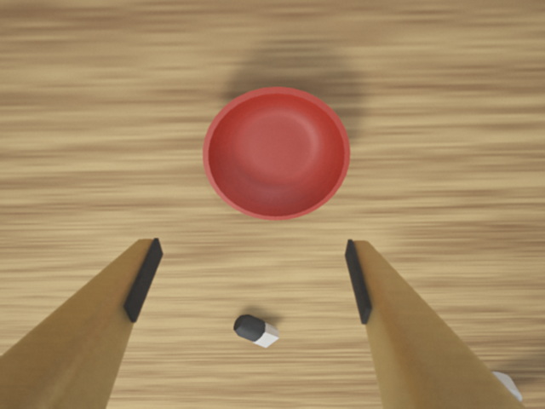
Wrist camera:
How far forward is the bowl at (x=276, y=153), measured from the fingertips along where the gripper points? A rough figure will do.

4 inches.

Which is closer to your fingertips, the plug or the point at (x=217, y=358)?

The plug.

Would the point at (x=279, y=367) remain out ahead of the end effector after it moves 5 inches forward?

No.

Is the point at (x=8, y=77) at a distance of less than 4 inches from the tips of the gripper fingers?

No.

Which way should the end effector shift to line up with the point at (x=279, y=367), left or right?

Right.

Verify: TCP axis passes within 0.3 inches of the bowl.

No.

